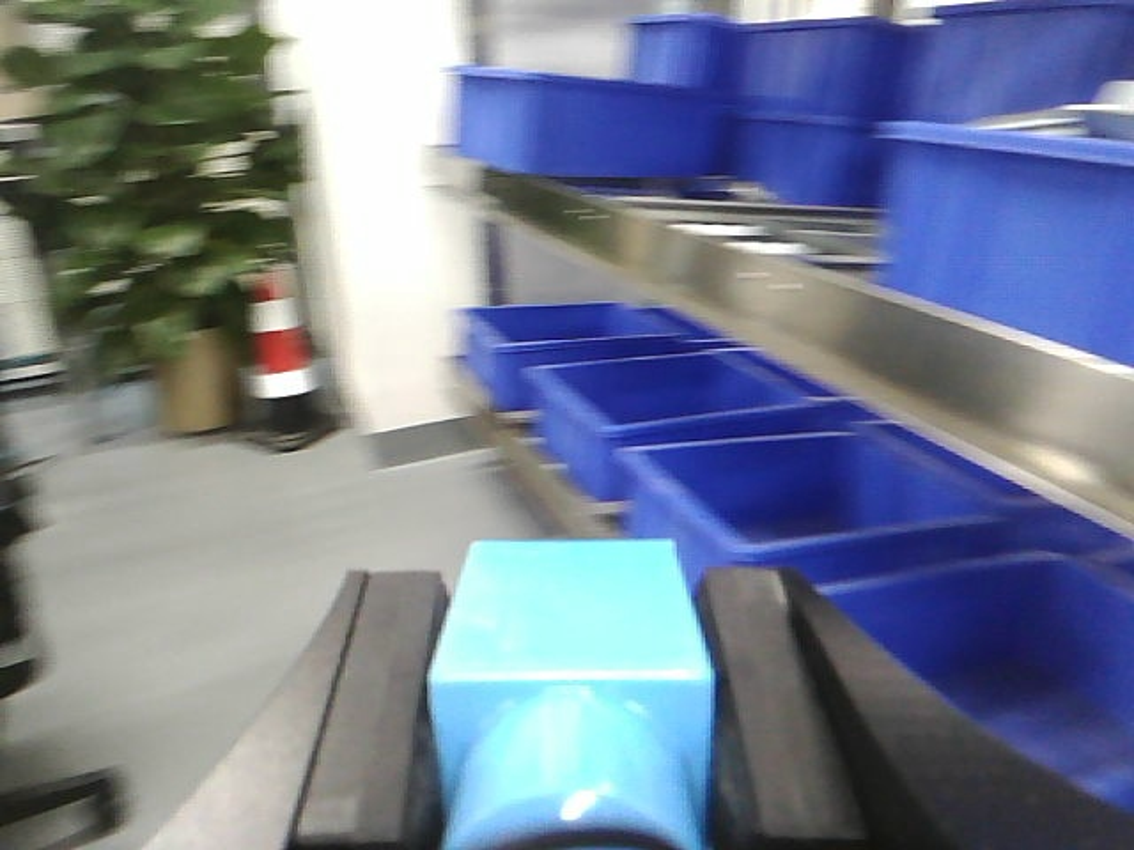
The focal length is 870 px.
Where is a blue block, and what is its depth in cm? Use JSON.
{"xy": [573, 673], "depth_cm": 9.1}
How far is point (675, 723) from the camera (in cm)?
9.1
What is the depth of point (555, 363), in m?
1.85
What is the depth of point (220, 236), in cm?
242.8
